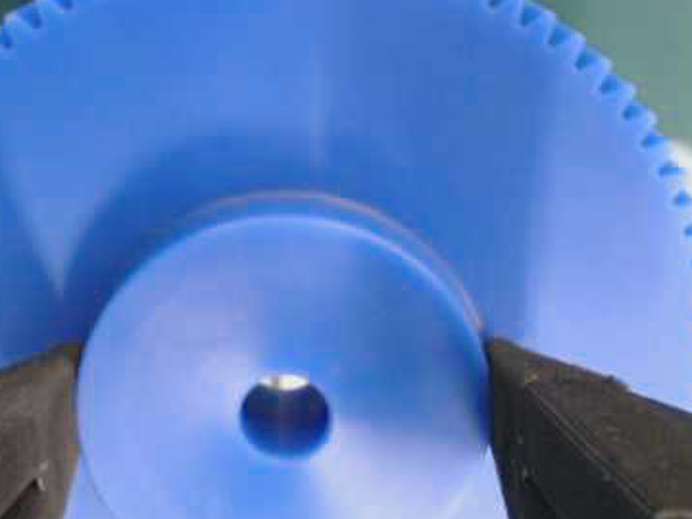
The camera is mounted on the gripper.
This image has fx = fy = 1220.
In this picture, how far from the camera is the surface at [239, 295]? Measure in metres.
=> about 0.15 m
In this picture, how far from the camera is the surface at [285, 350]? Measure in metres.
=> about 0.15 m
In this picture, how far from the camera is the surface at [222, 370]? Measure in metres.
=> about 0.15 m
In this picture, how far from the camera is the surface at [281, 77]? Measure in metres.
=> about 0.16 m
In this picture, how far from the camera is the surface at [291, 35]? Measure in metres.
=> about 0.16 m
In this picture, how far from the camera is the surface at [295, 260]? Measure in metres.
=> about 0.15 m
